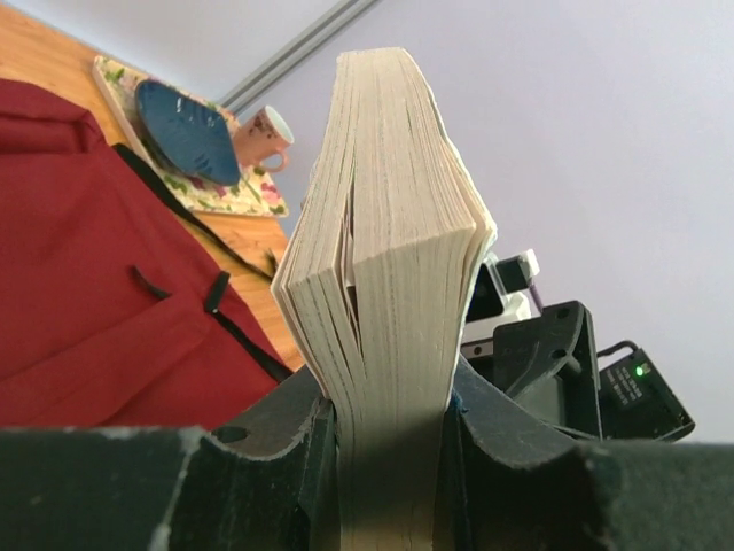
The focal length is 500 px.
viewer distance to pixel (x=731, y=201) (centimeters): 65.5
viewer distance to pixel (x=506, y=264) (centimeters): 33.3
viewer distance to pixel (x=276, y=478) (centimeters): 5.2
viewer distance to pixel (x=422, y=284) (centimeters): 7.8
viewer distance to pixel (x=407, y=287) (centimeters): 7.8
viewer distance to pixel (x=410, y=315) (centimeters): 8.0
